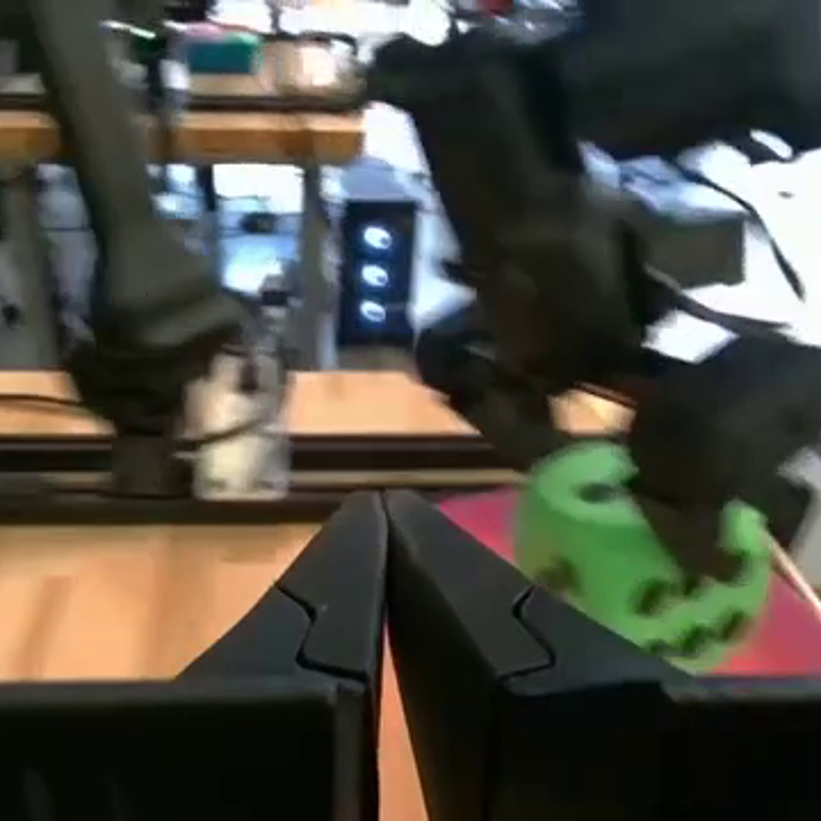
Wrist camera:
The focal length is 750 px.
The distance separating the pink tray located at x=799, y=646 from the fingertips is 343 millimeters.
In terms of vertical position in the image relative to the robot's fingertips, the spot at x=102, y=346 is further up.
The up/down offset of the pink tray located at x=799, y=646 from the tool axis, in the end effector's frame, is 178 millimeters down.
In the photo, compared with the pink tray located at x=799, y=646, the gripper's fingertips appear higher.
